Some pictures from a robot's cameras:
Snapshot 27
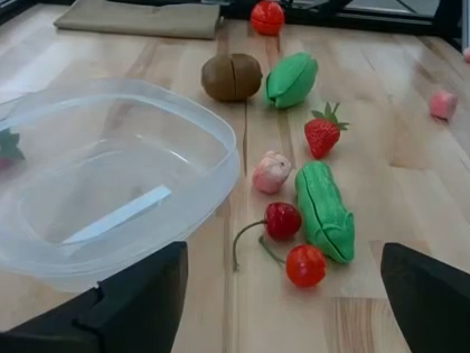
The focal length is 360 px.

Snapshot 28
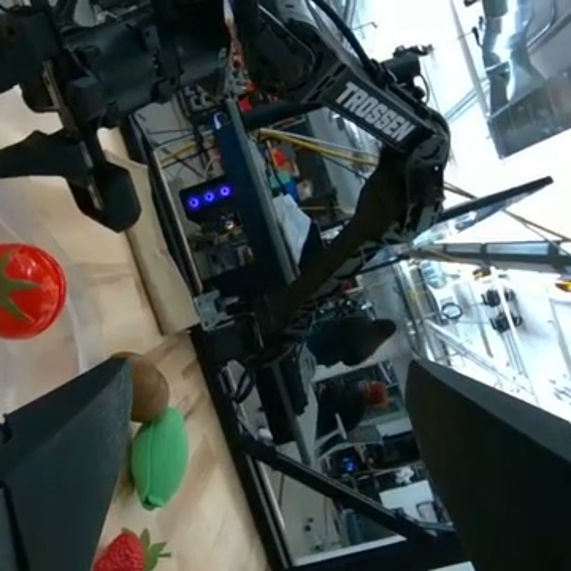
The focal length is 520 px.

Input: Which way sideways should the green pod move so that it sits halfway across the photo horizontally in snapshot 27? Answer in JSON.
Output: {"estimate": "left"}
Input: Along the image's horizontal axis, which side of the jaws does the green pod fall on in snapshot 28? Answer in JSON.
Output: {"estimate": "left"}
